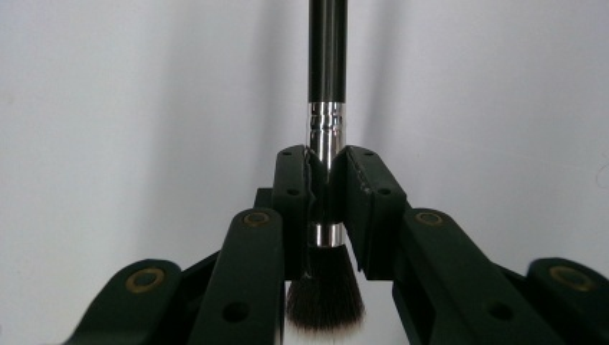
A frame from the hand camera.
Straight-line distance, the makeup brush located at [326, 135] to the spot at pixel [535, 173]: 13.6 centimeters.
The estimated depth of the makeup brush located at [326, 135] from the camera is 8.9 centimeters.
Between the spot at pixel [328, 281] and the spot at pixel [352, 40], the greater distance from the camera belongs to the spot at pixel [352, 40].
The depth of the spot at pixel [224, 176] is 17.0 centimeters.
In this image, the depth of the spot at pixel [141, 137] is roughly 17.0 centimeters.
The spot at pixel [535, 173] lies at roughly 16.3 centimeters from the camera.
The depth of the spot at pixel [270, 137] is 16.7 centimeters.
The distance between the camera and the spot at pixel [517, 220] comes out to 16.5 centimeters.
